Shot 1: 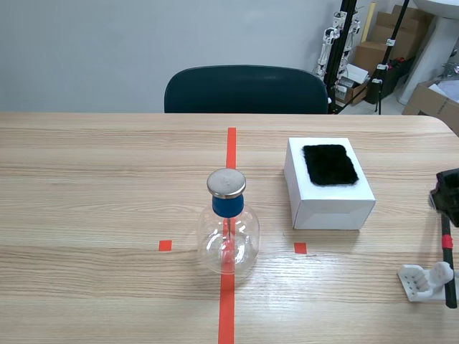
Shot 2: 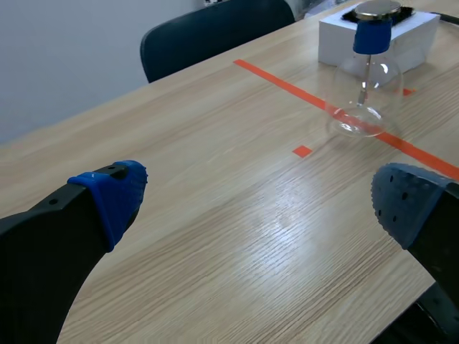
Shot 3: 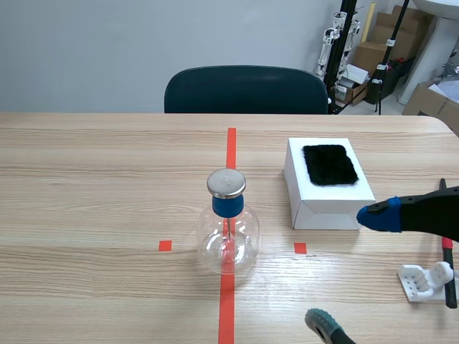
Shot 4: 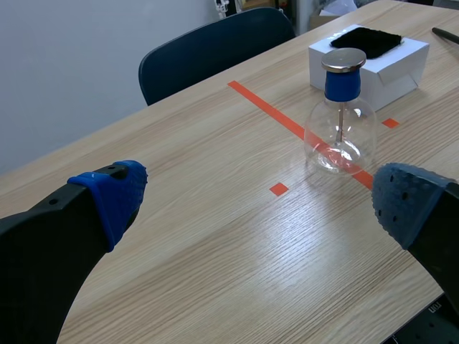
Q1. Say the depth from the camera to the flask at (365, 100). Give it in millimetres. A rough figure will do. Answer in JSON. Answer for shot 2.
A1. {"result_mm": 348}

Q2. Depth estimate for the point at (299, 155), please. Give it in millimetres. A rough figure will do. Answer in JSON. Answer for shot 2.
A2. {"result_mm": 384}

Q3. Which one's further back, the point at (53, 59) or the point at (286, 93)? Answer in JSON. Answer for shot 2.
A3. {"result": "point at (53, 59)"}

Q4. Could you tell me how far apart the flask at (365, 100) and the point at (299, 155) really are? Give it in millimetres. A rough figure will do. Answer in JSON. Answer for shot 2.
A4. {"result_mm": 105}

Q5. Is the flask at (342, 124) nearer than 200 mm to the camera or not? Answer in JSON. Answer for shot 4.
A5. {"result": false}

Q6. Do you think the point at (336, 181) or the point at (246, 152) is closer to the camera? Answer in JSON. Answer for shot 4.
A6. {"result": "point at (336, 181)"}

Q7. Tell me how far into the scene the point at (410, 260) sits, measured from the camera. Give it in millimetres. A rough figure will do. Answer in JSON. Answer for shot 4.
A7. {"result_mm": 297}

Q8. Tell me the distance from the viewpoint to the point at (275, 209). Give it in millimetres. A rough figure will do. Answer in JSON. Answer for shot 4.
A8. {"result_mm": 376}

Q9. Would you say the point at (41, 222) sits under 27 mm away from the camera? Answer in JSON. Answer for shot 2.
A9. {"result": false}

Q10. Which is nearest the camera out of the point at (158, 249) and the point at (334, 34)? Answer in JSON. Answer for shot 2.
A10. {"result": "point at (158, 249)"}

